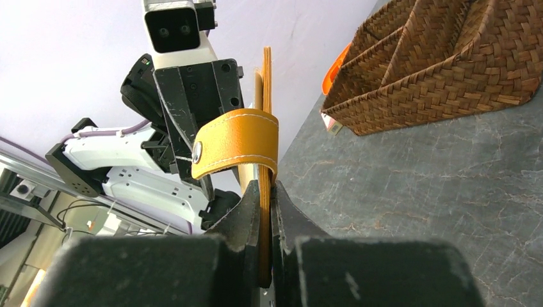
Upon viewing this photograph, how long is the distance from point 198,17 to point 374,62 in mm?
286

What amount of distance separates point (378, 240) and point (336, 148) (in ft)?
1.635

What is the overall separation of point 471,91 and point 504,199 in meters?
0.101

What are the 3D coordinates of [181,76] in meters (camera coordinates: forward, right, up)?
(0.232, -0.075, 0.066)

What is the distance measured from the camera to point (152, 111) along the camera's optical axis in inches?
13.16

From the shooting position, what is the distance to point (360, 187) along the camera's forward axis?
0.395m

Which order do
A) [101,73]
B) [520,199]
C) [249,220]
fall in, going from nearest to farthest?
[249,220], [520,199], [101,73]

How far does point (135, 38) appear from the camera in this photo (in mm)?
727

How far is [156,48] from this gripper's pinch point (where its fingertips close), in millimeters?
176

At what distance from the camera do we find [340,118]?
1.430ft

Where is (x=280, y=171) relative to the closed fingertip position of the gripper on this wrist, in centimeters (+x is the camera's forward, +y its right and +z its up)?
(59.0, 3.0, -2.8)

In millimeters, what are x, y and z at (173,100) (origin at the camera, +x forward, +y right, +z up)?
(223, -78, 43)

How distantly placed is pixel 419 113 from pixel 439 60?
0.085 m

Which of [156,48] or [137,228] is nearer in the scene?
[156,48]

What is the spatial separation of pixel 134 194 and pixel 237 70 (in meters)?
0.381

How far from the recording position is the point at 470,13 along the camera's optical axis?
36.0 cm

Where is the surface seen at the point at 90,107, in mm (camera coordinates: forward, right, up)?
(750, -490, 128)

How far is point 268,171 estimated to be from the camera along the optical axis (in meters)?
0.112

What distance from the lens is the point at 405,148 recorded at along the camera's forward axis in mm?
349

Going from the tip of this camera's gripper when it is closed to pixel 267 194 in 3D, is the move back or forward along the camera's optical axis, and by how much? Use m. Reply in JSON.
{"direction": "back", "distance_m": 0.036}

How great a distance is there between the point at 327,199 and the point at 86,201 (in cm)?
72.8

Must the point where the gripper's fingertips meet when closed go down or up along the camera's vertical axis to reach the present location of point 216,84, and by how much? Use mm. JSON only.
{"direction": "up", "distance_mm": 77}

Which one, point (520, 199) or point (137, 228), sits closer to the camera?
point (520, 199)

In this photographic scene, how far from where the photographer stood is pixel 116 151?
415 millimetres

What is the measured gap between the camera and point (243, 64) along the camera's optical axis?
0.777 meters

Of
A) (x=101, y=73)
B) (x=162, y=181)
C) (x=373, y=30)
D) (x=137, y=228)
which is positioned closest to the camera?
(x=373, y=30)

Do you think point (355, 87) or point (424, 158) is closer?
point (424, 158)
